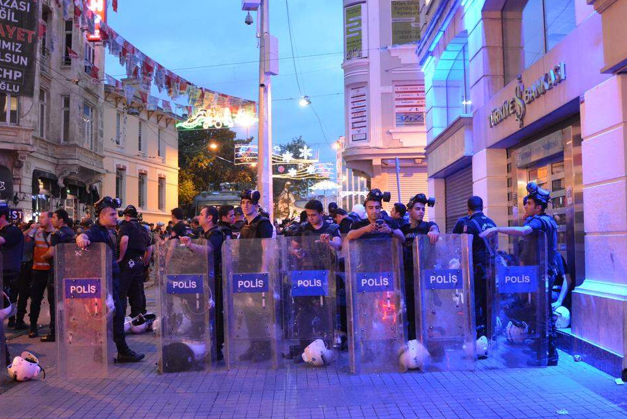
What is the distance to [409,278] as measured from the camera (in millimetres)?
6565

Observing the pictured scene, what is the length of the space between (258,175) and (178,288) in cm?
1162

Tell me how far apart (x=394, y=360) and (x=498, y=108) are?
211 inches

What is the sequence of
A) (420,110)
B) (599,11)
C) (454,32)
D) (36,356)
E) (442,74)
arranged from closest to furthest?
(599,11) < (36,356) < (454,32) < (442,74) < (420,110)

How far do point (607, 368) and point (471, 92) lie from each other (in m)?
6.90

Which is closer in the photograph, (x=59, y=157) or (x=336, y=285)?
(x=336, y=285)

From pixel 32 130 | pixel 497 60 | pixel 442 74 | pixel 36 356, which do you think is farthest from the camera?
pixel 32 130

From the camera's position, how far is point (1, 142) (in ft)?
64.9

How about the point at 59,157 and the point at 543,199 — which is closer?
the point at 543,199

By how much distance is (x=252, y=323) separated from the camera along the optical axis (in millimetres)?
6194

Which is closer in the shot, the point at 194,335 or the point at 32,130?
the point at 194,335

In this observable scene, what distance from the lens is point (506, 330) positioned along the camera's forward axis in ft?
20.1

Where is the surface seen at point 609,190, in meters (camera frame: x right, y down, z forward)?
(3.21, -0.21, 5.85)

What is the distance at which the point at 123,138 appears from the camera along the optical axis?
1200 inches

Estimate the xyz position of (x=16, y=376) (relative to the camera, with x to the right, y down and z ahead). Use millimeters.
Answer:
(-3226, 1818, 5825)

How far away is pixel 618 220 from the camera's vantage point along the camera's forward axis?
223 inches

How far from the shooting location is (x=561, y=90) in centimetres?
696

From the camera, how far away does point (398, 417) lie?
447 cm

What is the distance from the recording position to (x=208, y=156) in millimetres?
40027

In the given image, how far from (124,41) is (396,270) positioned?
1995 cm

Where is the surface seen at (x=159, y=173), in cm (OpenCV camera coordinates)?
(-977, -226, 3454)

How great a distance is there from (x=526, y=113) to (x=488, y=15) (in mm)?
2861

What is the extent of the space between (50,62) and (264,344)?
69.2 feet
